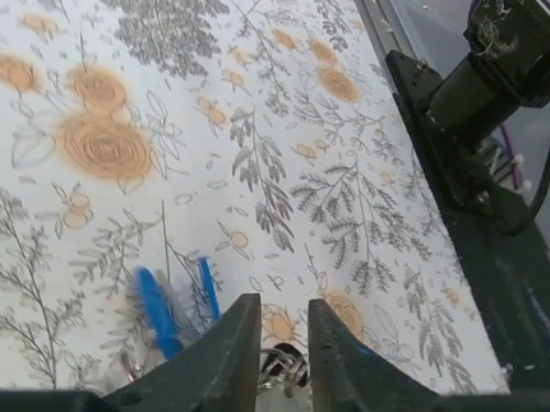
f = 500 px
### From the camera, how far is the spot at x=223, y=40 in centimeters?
36.2 centimetres

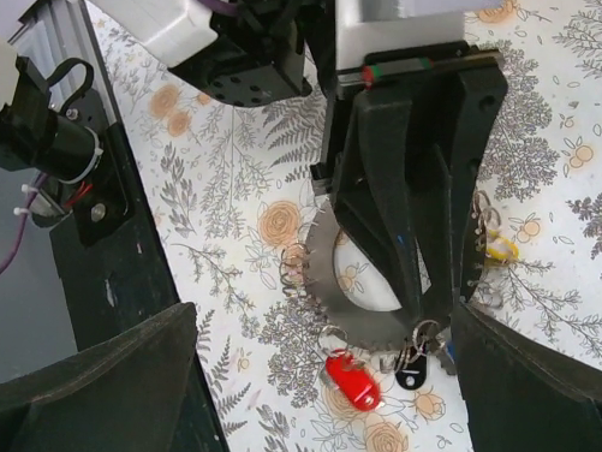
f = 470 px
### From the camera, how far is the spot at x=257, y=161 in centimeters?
42.8 centimetres

